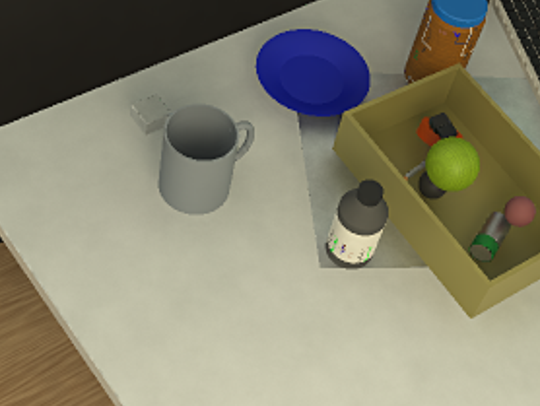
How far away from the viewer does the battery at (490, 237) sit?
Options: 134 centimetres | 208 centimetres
134 centimetres
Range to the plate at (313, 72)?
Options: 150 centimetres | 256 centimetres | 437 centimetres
150 centimetres
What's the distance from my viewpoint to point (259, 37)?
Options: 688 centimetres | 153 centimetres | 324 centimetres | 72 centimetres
153 centimetres
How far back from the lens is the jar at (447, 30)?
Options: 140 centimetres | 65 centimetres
140 centimetres
